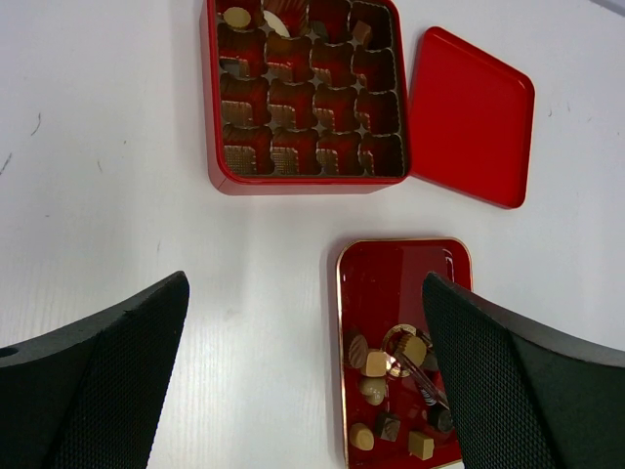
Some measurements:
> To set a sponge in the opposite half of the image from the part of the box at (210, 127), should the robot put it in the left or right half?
Right
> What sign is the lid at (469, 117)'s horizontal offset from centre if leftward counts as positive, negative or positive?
Negative
